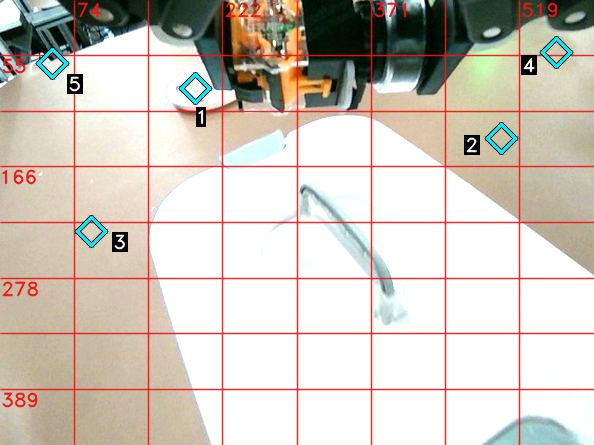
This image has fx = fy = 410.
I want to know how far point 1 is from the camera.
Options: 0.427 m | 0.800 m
0.800 m

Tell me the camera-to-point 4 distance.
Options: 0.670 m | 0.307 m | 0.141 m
0.670 m

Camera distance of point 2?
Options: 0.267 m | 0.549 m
0.549 m

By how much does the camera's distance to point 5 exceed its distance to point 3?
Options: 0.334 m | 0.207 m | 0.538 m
0.538 m

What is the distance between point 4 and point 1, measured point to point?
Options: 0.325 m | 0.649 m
0.649 m

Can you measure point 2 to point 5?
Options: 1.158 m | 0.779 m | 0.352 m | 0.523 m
1.158 m

